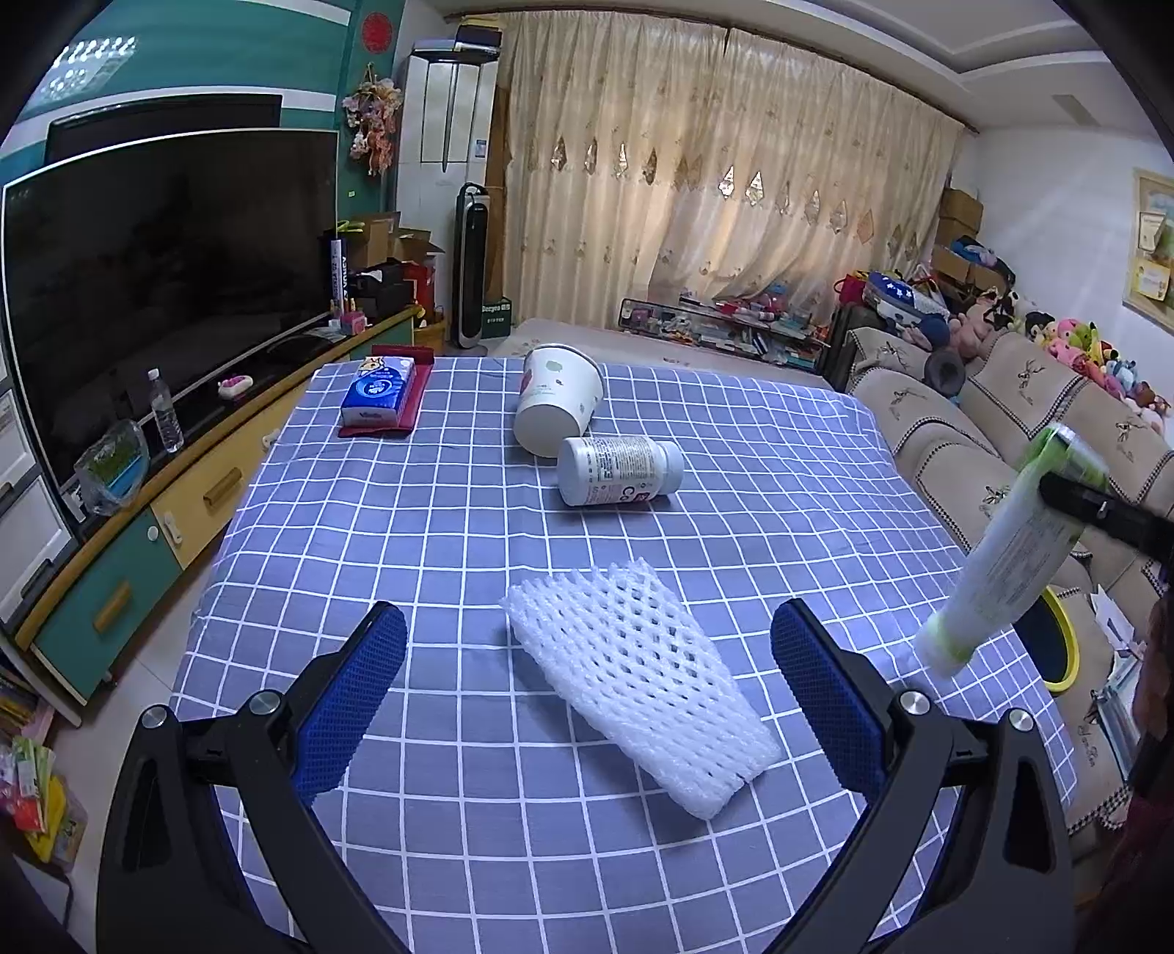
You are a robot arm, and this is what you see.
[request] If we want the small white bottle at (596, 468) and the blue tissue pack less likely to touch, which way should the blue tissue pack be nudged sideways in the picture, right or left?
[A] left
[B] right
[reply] A
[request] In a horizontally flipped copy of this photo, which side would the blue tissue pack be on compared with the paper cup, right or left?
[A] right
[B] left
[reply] A
